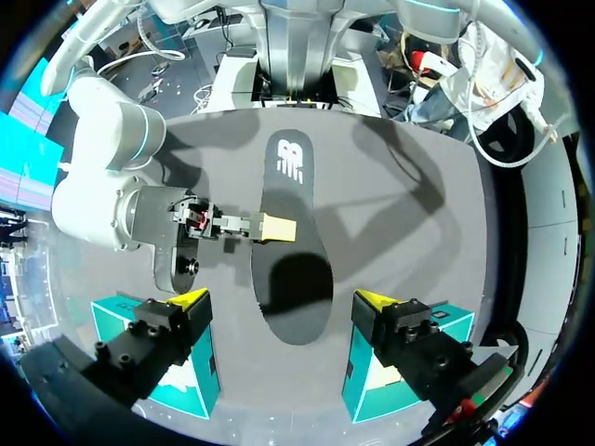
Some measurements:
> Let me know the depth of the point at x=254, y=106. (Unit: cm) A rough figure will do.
It's roughly 75 cm from the lens.
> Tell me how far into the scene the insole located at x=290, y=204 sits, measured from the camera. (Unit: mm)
Maybe 217 mm.
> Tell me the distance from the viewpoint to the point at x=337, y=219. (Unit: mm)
Roughly 495 mm.
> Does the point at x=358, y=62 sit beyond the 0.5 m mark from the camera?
Yes.
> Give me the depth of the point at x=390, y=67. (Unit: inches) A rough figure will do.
Roughly 54 in.
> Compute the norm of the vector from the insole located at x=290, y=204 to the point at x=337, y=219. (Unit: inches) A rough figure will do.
Just about 12 in.
